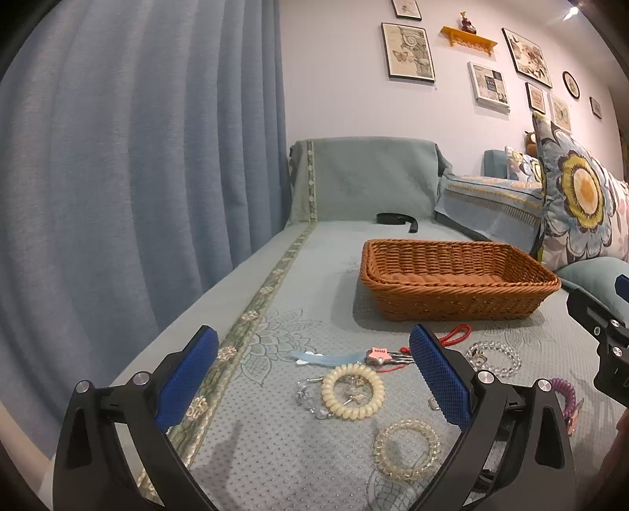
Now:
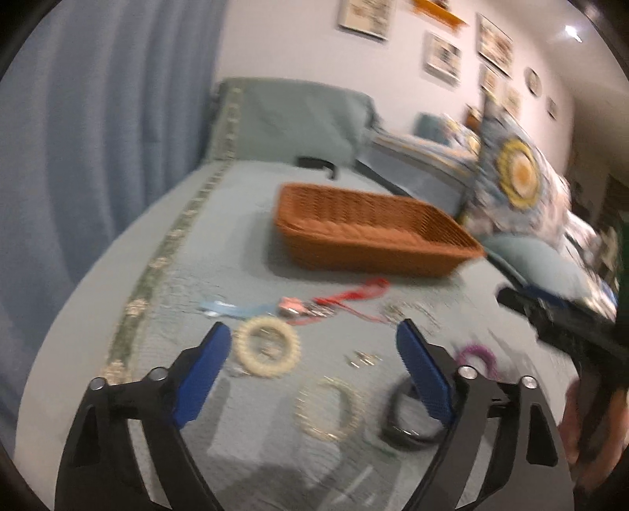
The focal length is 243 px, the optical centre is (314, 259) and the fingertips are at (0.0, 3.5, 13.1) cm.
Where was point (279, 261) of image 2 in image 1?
[368, 315]
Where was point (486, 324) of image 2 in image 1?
[567, 361]
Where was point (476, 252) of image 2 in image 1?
[552, 286]
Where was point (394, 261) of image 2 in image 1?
[475, 305]
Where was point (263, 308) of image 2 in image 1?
[352, 358]
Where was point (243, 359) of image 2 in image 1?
[330, 403]
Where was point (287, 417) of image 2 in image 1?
[366, 457]
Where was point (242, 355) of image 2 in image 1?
[329, 400]
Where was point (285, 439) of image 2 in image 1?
[360, 477]
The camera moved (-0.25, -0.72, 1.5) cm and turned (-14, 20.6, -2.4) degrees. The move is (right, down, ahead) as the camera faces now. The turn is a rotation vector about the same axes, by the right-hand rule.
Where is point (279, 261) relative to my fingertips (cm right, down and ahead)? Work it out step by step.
In image 1: (368, 315)
Lens distortion: small
Corrected for the turn = (368, 315) rotated by (14, -20.6, 2.4) degrees = (278, 254)
Parallax in y = 254 - 261 = -7 px, too small to triangulate
Estimated depth ~ 30.7 cm
Right of the camera = (x - centre x) * depth / focal length = (279 - 314) * 30.7 / 243 = -4.4 cm
Down from the camera = (y - centre y) * depth / focal length = (261 - 259) * 30.7 / 243 = 0.3 cm
From the fingertips = (right, down, depth) - fingertips = (-4.4, 0.3, 30.7) - (0.0, 3.5, 13.1) = (-4.4, -3.2, 17.6) cm
Between the fingers? no
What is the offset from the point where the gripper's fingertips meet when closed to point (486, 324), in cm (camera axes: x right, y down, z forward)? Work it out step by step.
In image 1: (567, 361)
Lens distortion: too large to triangulate
Estimated depth ~ 24.4 cm
Right of the camera ~ 22.0 cm
Down from the camera ~ 8.3 cm
From the fingertips = (right, down, depth) - fingertips = (22.0, 8.3, 24.4) - (0.0, 3.5, 13.1) = (22.0, 4.8, 11.3) cm
Between the fingers? no
